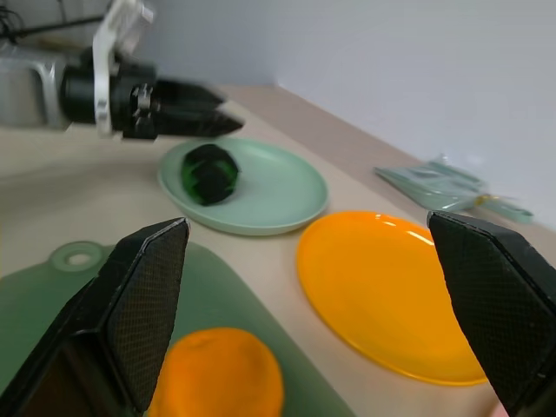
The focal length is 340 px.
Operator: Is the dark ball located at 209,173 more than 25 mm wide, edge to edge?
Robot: Yep
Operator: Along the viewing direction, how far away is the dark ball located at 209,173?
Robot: 377 mm
